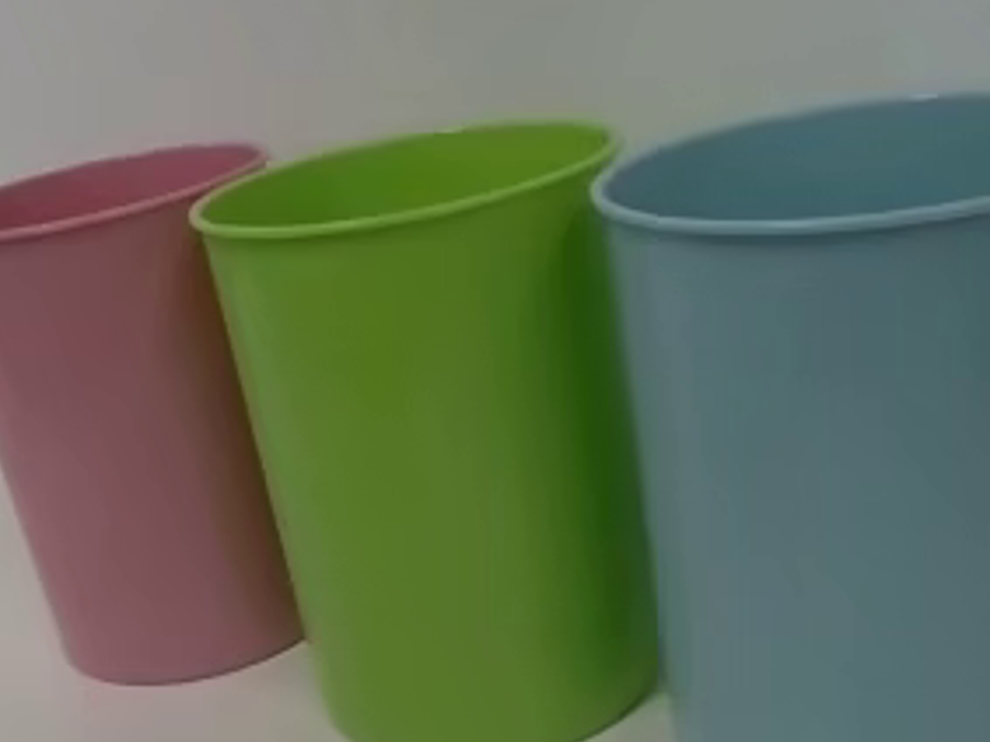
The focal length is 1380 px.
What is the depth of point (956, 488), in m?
0.387
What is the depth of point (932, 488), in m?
0.388
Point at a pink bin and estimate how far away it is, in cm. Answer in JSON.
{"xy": [96, 341], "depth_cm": 58.9}
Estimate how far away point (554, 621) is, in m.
0.530
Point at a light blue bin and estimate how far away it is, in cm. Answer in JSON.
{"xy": [886, 435], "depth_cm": 38.3}
